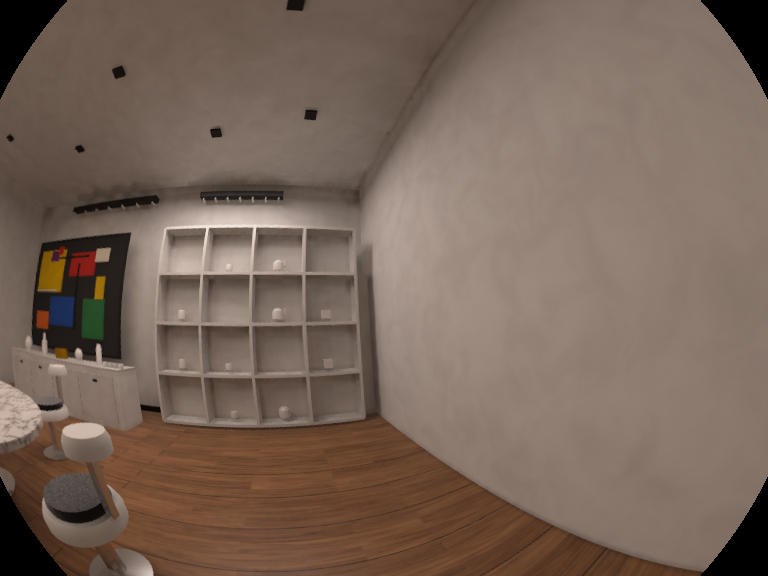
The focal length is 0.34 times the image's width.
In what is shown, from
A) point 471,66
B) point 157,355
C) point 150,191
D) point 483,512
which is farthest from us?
point 150,191

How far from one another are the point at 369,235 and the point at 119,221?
5.218 meters

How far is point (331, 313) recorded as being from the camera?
3.952 metres

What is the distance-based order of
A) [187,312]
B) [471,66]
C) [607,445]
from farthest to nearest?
[187,312], [471,66], [607,445]

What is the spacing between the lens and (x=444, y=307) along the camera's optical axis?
2.204 m

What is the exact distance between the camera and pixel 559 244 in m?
1.130

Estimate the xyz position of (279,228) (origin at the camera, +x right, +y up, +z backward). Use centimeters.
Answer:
(-159.2, 90.7, -364.1)

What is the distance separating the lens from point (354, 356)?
391.2 centimetres

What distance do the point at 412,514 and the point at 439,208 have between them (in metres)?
2.520

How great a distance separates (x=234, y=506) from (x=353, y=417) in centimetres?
239.5

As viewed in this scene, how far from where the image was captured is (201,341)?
2927 millimetres

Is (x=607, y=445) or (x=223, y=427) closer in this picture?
(x=607, y=445)

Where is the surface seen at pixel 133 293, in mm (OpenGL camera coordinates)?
(-4516, -99, -3086)

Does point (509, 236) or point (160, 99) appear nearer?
point (509, 236)

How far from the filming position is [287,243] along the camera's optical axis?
3.904 meters

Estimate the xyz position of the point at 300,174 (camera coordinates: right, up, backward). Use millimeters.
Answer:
(-1519, 2064, -4215)

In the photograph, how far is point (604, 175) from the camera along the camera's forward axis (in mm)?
819

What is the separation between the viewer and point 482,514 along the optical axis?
1.175m

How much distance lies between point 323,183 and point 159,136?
3.180 m

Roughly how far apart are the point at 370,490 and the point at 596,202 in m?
2.487

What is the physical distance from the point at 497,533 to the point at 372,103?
4384mm

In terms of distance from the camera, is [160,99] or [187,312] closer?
[160,99]

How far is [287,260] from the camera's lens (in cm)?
385.8
